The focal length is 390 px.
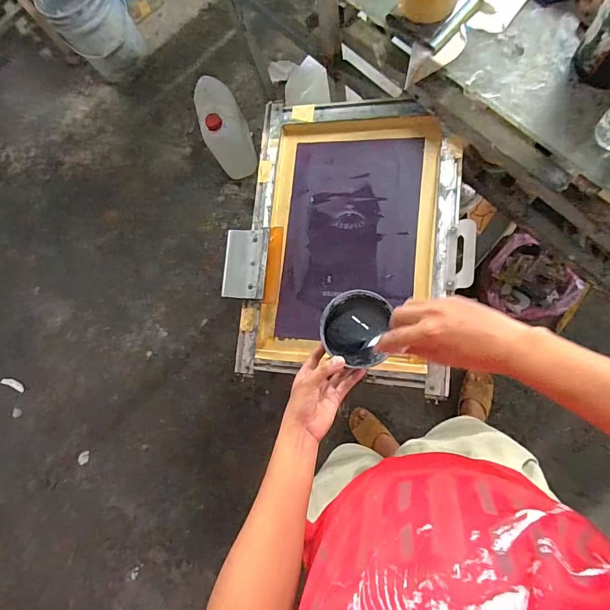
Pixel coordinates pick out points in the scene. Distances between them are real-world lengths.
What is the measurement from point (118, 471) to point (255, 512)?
45.75 inches

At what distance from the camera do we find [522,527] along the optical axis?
0.296 m

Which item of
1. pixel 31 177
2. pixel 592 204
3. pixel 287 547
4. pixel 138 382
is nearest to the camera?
pixel 287 547

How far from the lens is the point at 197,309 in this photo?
1501 millimetres

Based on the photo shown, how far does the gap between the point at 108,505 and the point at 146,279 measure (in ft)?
2.725

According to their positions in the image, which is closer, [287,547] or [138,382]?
[287,547]

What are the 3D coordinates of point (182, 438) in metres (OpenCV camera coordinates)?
(-0.441, 0.483, 1.395)

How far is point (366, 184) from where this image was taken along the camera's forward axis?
0.749 meters

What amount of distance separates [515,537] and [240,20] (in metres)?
1.286

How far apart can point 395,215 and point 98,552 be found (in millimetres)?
1484

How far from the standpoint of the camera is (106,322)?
1506 millimetres

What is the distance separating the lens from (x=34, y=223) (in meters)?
1.635

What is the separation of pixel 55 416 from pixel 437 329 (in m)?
1.591

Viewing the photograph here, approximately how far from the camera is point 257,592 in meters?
0.392

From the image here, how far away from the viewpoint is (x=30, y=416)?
1.508 meters

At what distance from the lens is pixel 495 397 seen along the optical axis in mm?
1281

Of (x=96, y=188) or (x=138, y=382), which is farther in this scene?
(x=96, y=188)

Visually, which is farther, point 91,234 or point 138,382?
point 91,234

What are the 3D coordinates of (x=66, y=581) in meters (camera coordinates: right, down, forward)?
(-0.816, 0.947, 1.323)

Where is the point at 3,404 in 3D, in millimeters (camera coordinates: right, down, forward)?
(-1182, 392, 1518)

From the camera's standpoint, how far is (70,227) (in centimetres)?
165.7

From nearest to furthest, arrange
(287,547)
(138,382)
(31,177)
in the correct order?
1. (287,547)
2. (138,382)
3. (31,177)

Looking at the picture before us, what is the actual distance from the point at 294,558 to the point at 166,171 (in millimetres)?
1577
